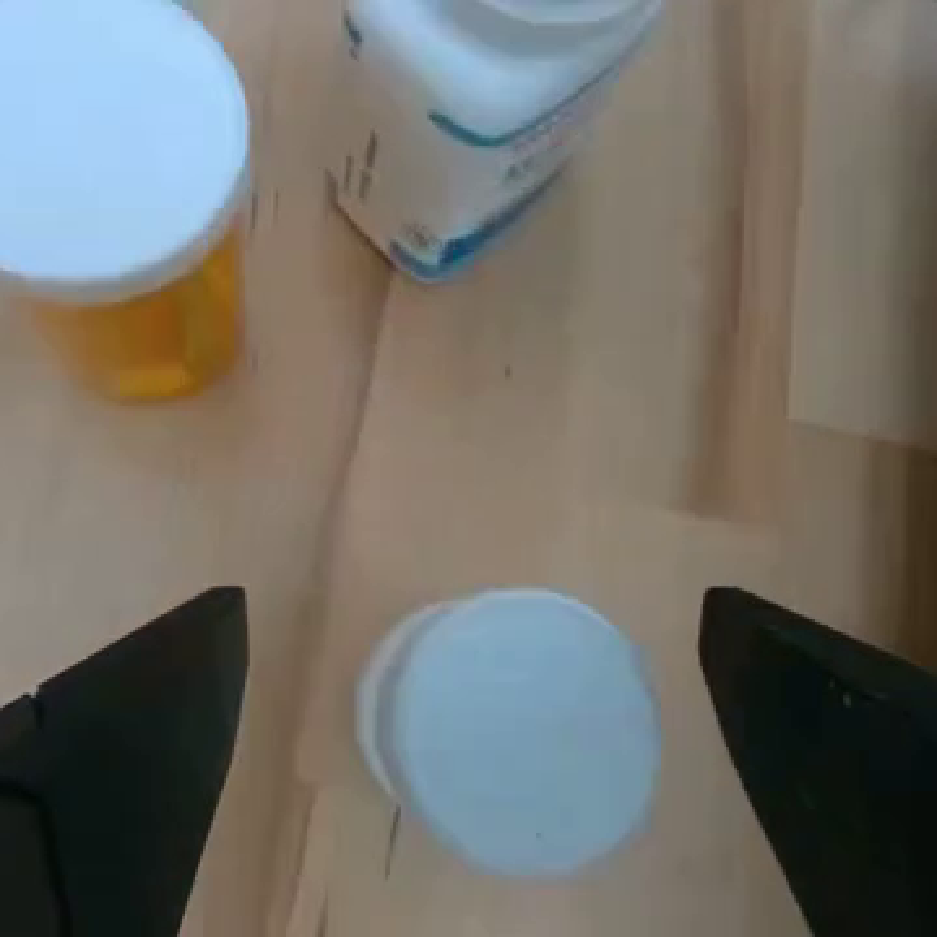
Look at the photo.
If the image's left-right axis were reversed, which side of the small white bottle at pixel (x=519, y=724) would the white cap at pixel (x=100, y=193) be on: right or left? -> right
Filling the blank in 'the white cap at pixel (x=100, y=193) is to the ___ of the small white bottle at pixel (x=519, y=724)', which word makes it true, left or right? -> left
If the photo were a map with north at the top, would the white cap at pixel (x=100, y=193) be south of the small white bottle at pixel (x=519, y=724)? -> no
